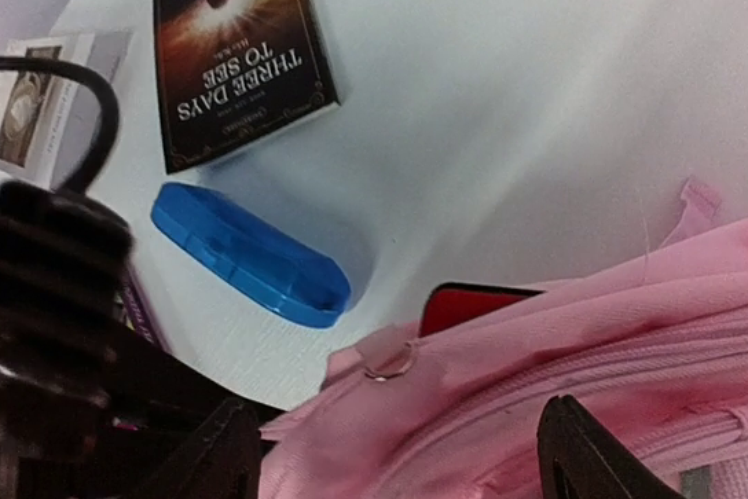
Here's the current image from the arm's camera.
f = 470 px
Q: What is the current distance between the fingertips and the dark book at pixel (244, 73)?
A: 12.4 in.
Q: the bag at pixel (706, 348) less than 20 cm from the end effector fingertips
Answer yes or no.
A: Yes.
